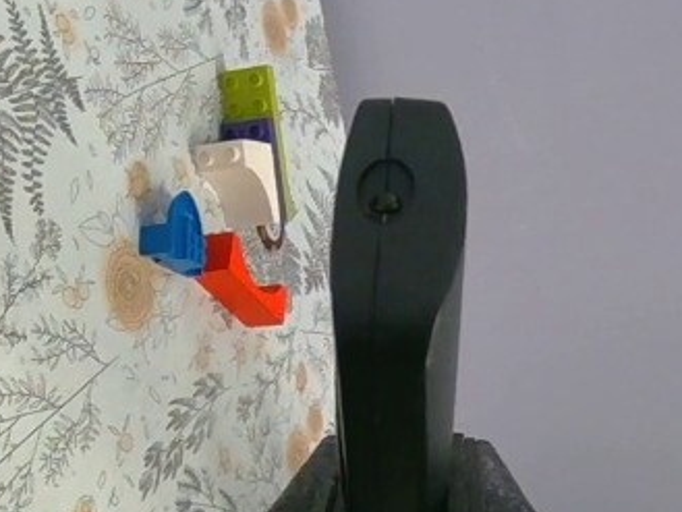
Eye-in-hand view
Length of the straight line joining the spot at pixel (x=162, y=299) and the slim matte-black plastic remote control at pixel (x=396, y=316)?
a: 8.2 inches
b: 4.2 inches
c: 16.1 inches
c: 16.1 inches
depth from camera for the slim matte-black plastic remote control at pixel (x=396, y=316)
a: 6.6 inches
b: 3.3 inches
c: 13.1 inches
b: 3.3 inches
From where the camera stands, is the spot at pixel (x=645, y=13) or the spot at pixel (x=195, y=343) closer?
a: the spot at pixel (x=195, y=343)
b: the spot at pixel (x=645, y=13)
a: the spot at pixel (x=195, y=343)
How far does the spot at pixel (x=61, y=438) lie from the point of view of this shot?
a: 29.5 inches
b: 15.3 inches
b: 15.3 inches
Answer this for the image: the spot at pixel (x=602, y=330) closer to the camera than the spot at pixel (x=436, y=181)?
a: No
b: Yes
a: No
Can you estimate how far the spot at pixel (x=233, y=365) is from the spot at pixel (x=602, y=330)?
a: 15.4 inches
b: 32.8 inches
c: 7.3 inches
a: 15.4 inches
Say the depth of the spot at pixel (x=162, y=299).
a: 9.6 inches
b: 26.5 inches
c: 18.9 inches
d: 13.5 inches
c: 18.9 inches
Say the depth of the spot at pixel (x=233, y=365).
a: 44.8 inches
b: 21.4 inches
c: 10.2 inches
b: 21.4 inches
